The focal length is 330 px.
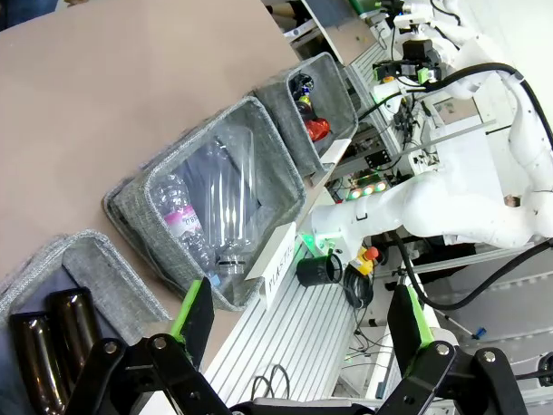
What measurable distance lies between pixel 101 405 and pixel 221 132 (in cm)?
53.3

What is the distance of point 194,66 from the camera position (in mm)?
583

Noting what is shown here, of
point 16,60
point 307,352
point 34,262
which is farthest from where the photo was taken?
point 307,352

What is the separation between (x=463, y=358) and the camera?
0.088m

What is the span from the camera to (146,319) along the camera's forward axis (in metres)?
0.360

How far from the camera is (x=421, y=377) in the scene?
7.8 centimetres

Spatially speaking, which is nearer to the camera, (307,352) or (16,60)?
(16,60)

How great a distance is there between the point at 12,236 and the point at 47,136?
141 mm

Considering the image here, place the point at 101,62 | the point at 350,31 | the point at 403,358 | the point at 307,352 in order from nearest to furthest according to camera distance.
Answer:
the point at 403,358 < the point at 101,62 < the point at 307,352 < the point at 350,31

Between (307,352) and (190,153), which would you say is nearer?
(190,153)

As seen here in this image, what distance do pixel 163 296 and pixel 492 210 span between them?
2.323ft

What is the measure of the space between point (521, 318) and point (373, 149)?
1.874m

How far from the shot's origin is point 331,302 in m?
0.987

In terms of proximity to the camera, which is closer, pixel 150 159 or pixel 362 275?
pixel 150 159

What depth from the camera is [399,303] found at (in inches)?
4.96

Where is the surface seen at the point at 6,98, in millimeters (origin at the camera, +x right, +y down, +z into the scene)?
(-356, -145, 311)

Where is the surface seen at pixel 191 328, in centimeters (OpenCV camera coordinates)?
(-3.0, 4.3, 11.0)

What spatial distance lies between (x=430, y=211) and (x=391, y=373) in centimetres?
56.7

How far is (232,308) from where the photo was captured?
0.413 metres

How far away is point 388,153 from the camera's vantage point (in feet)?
6.138

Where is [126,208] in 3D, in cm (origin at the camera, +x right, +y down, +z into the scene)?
(-18.2, 0.1, 37.2)

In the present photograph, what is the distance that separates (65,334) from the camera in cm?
28.8

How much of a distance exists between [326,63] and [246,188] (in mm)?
425
